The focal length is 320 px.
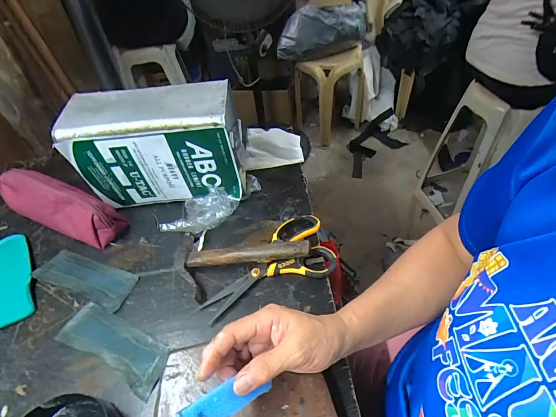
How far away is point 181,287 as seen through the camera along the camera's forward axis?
431 mm

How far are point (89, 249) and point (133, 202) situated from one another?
9.4 centimetres

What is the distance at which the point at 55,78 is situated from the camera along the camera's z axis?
81.44 inches

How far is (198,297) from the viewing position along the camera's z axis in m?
0.407

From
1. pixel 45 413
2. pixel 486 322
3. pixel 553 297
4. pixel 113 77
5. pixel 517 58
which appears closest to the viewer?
pixel 553 297

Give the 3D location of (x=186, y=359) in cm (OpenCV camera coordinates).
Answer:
(-10.0, 16.6, 34.5)

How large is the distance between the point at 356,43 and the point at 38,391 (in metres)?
1.568

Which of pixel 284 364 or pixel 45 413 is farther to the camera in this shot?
pixel 45 413

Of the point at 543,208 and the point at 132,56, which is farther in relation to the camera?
the point at 132,56

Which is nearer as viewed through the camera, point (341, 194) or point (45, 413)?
point (45, 413)

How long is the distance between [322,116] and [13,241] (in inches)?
52.88

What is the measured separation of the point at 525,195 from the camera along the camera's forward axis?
209 millimetres

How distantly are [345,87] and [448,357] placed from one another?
1.544 m

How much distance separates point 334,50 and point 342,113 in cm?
43.4

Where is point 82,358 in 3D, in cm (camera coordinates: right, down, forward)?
(-23.1, 17.8, 37.8)

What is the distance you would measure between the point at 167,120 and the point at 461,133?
62.05 inches

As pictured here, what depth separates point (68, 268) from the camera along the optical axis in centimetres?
46.8

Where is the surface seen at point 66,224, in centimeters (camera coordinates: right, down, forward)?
(-31.4, 2.5, 48.5)

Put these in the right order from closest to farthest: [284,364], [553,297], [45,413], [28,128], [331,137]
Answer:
[553,297], [284,364], [45,413], [331,137], [28,128]

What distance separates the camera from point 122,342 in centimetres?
38.5

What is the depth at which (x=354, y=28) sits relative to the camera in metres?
1.381

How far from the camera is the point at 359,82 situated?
1534 mm

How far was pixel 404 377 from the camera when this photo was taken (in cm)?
35.4
